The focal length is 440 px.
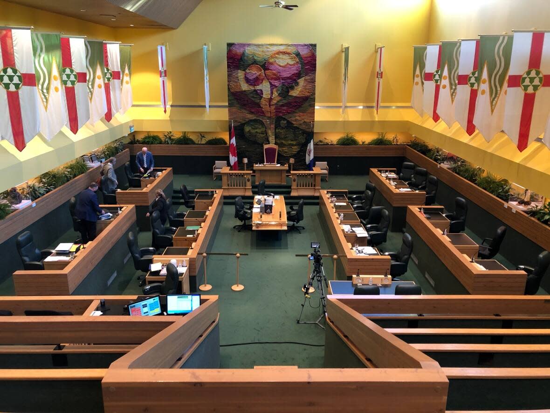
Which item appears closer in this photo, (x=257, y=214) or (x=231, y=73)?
(x=257, y=214)

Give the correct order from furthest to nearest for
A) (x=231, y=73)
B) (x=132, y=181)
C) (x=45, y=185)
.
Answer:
(x=231, y=73) > (x=132, y=181) > (x=45, y=185)

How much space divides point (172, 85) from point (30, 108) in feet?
29.7

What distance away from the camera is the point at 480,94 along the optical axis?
29.7ft

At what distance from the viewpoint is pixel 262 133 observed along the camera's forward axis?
15.4m

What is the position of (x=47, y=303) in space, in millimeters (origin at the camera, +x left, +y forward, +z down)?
(2601, 5051, 1110)

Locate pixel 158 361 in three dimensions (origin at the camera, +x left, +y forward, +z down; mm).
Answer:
(703, 2668, 936)

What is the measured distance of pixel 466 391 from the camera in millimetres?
2961

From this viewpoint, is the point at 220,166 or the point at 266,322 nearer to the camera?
the point at 266,322

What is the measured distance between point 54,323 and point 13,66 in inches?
210

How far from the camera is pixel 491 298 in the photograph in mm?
4660

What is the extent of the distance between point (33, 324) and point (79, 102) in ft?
24.1

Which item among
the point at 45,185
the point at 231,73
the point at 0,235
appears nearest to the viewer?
the point at 0,235

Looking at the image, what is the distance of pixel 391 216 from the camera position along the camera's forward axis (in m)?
11.3

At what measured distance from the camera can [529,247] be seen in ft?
27.7

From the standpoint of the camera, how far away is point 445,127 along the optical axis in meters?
13.2

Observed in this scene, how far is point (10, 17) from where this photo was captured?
885 cm

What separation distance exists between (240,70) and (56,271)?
34.0 feet

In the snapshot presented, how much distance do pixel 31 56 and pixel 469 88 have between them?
8.71 m

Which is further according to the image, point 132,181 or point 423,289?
point 132,181

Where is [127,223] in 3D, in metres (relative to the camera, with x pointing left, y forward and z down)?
(3.14, 9.40, 0.37)

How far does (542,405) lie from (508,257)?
269 inches

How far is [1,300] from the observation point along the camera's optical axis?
5.07 metres
